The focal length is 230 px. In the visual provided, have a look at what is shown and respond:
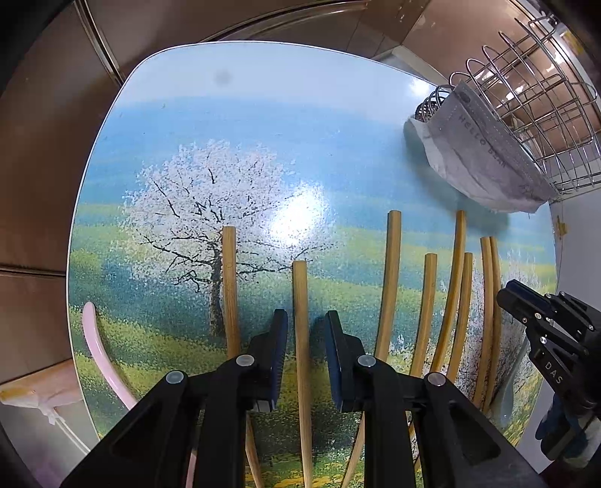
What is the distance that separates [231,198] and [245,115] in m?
0.06

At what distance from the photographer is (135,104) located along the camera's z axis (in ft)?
0.40

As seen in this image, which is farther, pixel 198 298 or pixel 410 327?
pixel 410 327

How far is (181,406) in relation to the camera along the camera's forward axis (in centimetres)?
5.1

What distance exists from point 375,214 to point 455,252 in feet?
0.25

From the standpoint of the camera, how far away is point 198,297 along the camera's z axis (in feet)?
0.40

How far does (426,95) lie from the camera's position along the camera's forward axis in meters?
0.17

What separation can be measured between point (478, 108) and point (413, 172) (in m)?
0.08

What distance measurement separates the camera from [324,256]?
137 mm

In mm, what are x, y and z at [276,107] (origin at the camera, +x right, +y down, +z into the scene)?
(-21, -107, 142)

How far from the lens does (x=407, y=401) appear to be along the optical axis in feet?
0.20

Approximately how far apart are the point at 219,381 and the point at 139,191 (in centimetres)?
12.9

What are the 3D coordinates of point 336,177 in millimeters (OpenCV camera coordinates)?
(21, -51, 144)

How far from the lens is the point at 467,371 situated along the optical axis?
0.492 ft

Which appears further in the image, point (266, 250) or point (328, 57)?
point (328, 57)

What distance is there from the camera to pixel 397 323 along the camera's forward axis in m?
0.14

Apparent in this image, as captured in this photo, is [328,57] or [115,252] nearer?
[115,252]

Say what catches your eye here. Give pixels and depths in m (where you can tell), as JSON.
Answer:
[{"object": "table", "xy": [262, 131], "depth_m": 0.138}, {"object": "pink spoon", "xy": [98, 345]}, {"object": "pale spoon", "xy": [505, 397]}]
